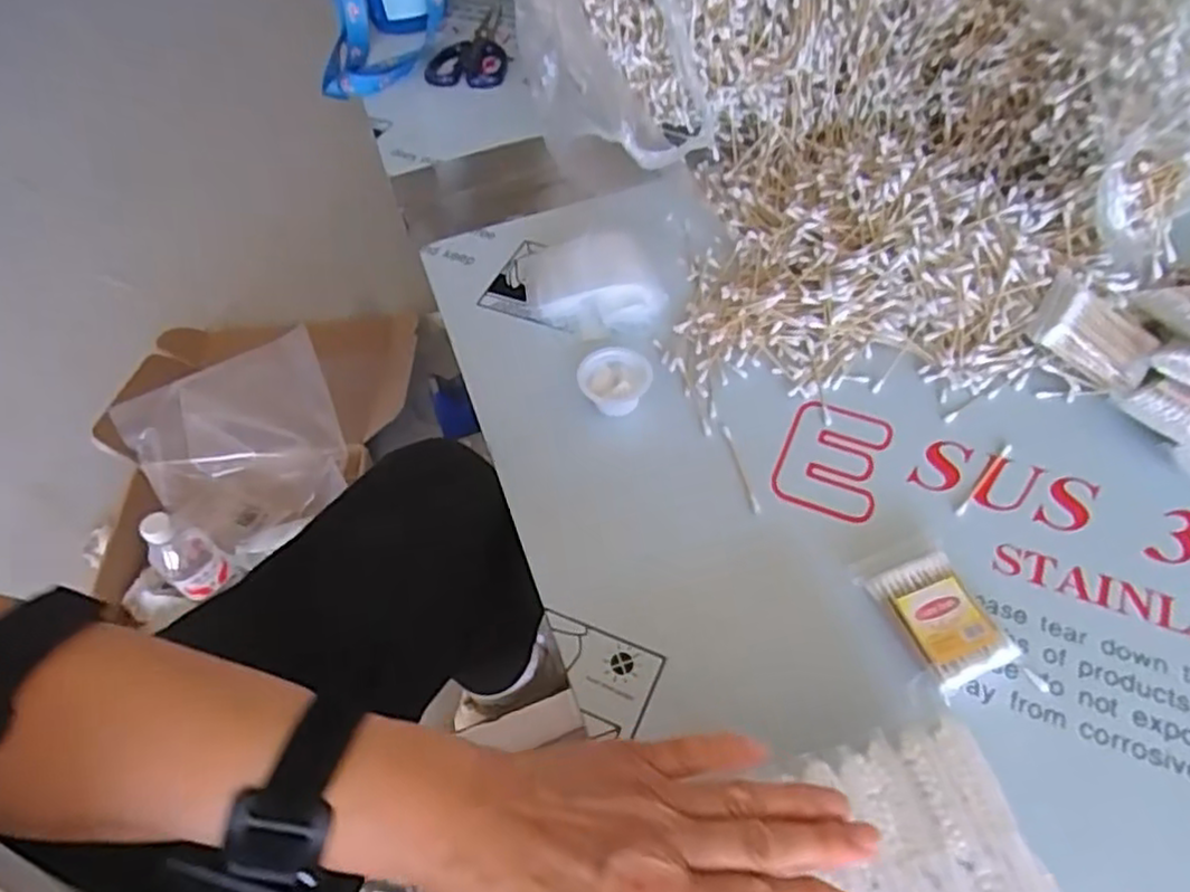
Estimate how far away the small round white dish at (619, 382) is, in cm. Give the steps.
Edges: (576, 378), (653, 378)
Actual size ≈ 5.8 cm
Size in the image = 653 − 576 = 77 px
Focal length ≈ 760 px
Distance = focal length × actual size ÷ size in the image = 760 × 5.8 ÷ 77 = 57.2 cm
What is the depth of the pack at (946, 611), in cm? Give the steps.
Edges: (886, 549), (983, 674)
Actual size ≈ 9.6 cm
Size in the image = √((983 − 886)² + (674 − 549)²) = 158 px
Distance = focal length × actual size ÷ size in the image = 760 × 9.6 ÷ 158 = 46.2 cm
